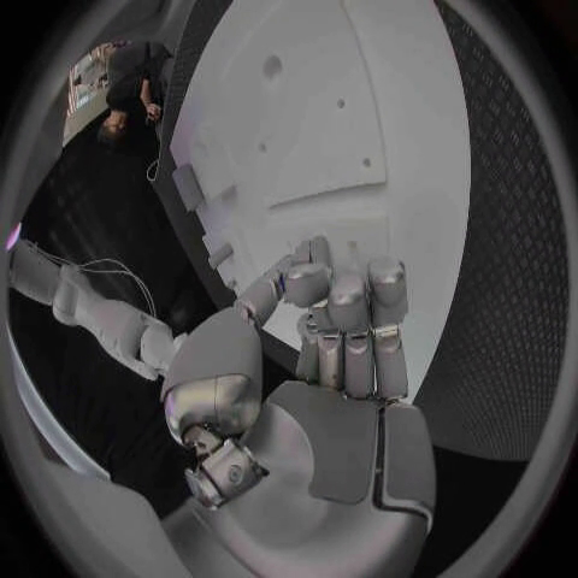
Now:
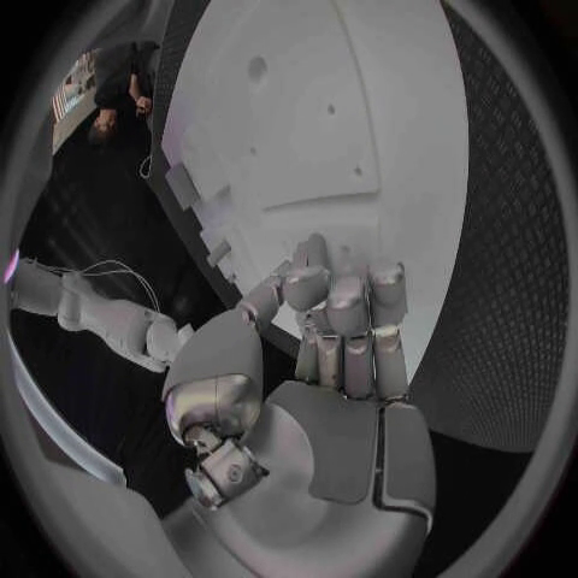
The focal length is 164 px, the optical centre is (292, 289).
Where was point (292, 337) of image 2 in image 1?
[291, 349]
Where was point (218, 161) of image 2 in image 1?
[226, 160]
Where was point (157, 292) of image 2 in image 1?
[155, 298]
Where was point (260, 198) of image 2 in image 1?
[266, 195]
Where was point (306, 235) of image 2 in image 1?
[310, 234]
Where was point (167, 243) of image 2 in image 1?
[168, 250]
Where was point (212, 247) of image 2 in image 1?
[213, 250]
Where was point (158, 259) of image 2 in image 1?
[158, 264]
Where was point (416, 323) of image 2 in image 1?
[423, 324]
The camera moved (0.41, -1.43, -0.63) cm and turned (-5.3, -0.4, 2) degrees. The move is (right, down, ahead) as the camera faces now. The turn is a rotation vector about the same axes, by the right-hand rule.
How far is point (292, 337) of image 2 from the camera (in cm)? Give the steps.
Same point in image 1: (291, 349)
Lens distortion: too large to triangulate
Depth by eye ≈ 37.7 cm
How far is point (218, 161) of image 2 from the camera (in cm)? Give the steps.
Same point in image 1: (226, 160)
Lens distortion: too large to triangulate
Depth by eye ≈ 15.0 cm
